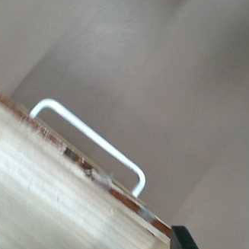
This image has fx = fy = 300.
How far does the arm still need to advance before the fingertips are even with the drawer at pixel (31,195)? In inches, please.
8.5 in from the fingertips.
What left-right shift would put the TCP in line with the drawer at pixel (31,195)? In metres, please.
About 0.082 m left.
